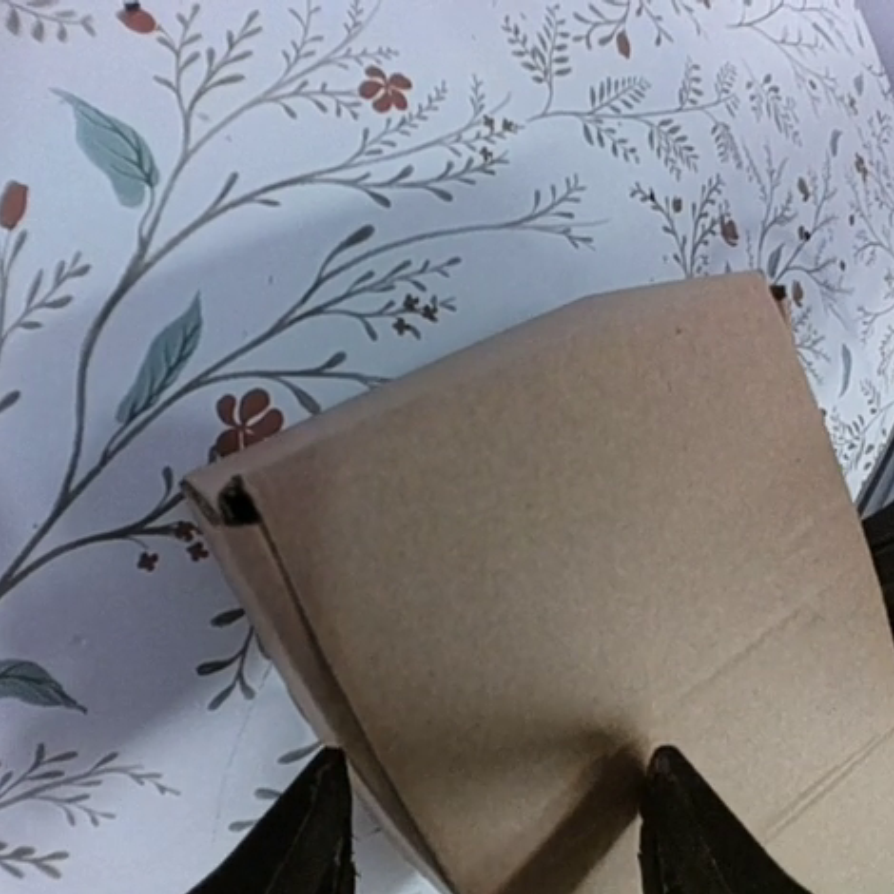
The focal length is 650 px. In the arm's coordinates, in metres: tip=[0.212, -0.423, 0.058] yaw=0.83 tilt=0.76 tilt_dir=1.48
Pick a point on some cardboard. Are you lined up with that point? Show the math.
Cardboard: pixel (563, 552)
Where the gripper would land if it went straight down: (498, 783)
Gap right in the picture ~ 0.005 m
Gap up in the picture ~ 0.037 m
Picture right, in the arm's axes = (cos(yaw), sin(yaw)) = (cos(0.83), sin(0.83)) = (0.675, 0.738)
Picture up, in the arm's axes = (-sin(yaw), cos(yaw)) = (-0.738, 0.675)
Move = gap right * picture right + gap up * picture up = 0.005 * (0.675, 0.738) + 0.037 * (-0.738, 0.675) = (-0.024, 0.029) m
Target = tip + move = (0.212, -0.423) + (-0.024, 0.029) = (0.188, -0.394) m
Length of the move = sqrt((-0.024)**2 + 0.029**2) = 0.038 m
Lined up (within 0.02 m)? 0.038 >= 0.02, so no
